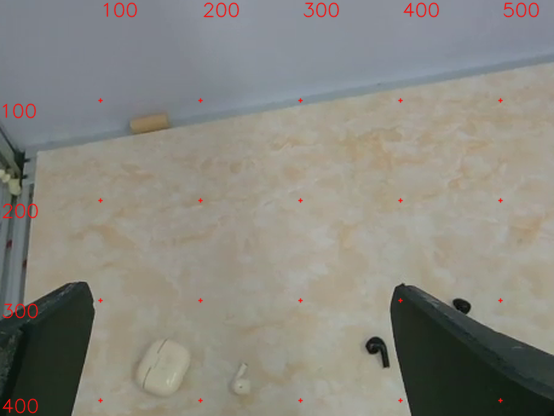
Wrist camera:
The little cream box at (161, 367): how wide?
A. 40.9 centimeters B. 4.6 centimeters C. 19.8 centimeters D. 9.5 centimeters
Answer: B
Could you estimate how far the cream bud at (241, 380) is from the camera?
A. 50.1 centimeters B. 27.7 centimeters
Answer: A
